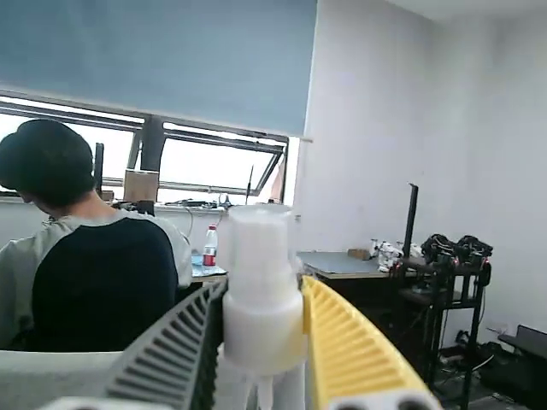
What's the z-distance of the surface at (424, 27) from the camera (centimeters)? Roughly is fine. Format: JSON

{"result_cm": 275}

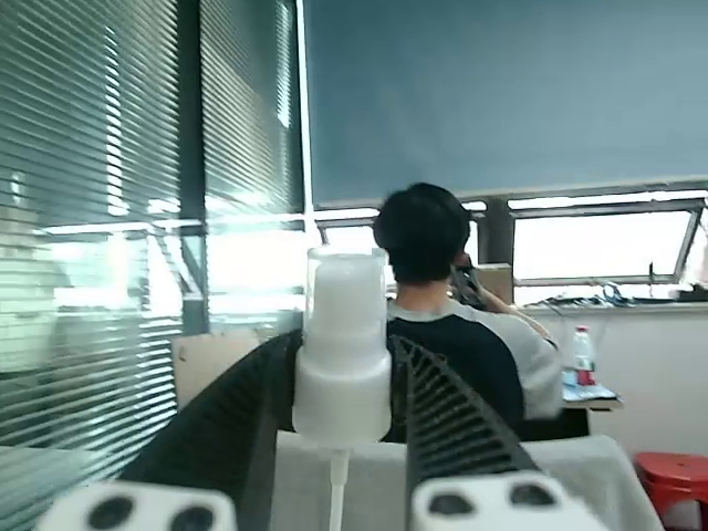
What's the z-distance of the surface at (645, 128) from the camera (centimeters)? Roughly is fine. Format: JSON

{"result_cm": 226}

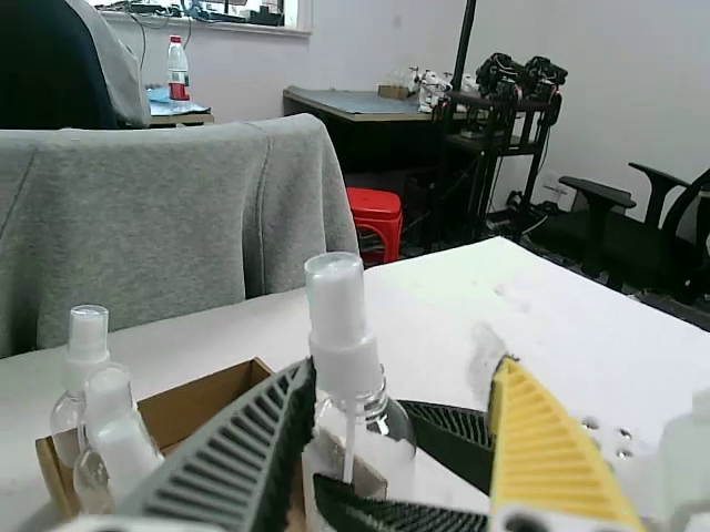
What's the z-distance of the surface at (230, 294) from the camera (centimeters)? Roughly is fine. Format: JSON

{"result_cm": 63}

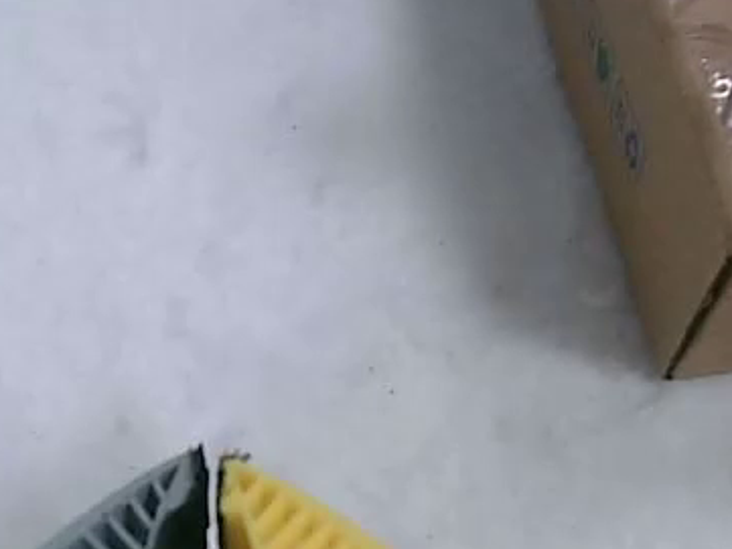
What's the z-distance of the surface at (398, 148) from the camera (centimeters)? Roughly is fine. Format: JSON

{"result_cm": 24}

